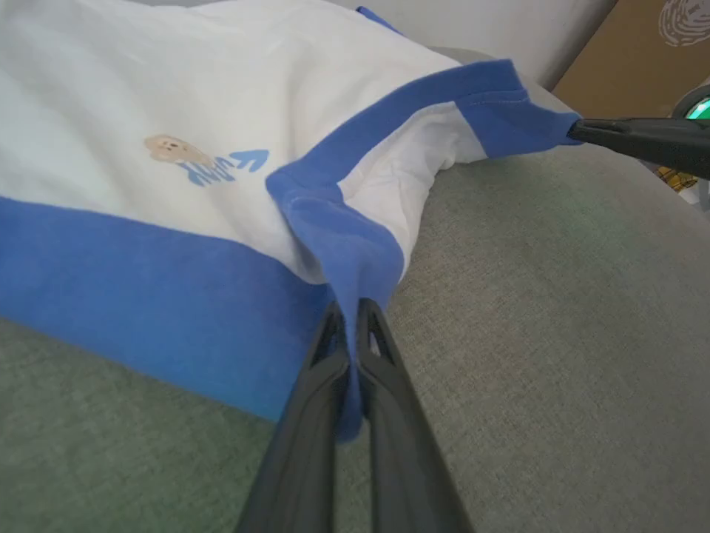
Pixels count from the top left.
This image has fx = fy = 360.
(1) Okay, the point at (15, 468) versus the point at (451, 187): which one's closer to the camera?
Solution: The point at (15, 468).
(2) Tell me how far into the scene the point at (118, 415) sits, measured from the camera. Use cm.
Solution: 11.8 cm.
(3) How much more distant than the point at (511, 389) is the point at (646, 204) (cm)?
Solution: 16.0 cm.
(4) The point at (505, 278) and the point at (171, 202): which of them is farther from the lens?
Solution: The point at (505, 278).
(5) The point at (15, 468) to the point at (646, 204), how far (cm)?
Solution: 45.0 cm.
